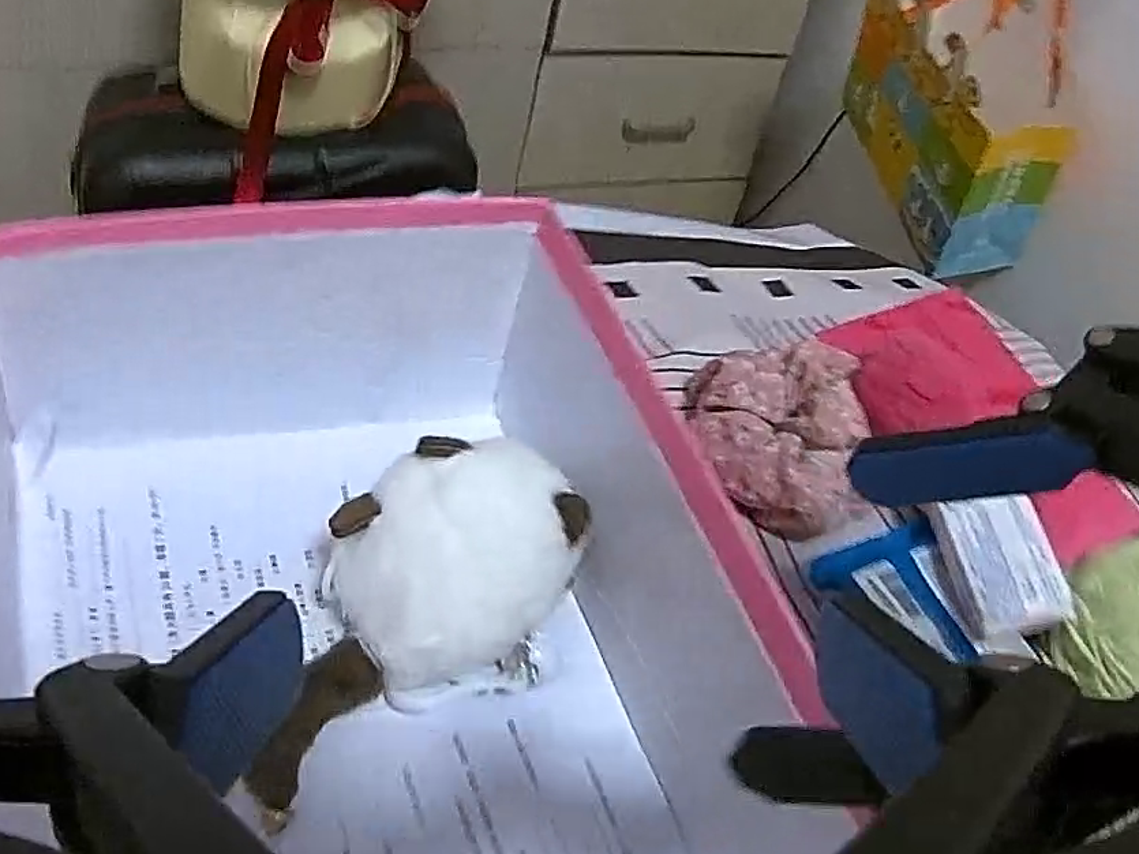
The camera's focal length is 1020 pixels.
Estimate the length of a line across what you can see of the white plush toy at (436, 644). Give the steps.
True size ~ 7.0 cm
Endpoints: (330, 601), (522, 680)
Size in the image = sqrt((522 - 330)**2 + (680 - 601)**2) = 208 px
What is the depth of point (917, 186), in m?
0.929
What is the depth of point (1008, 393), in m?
0.468
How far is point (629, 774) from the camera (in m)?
0.323
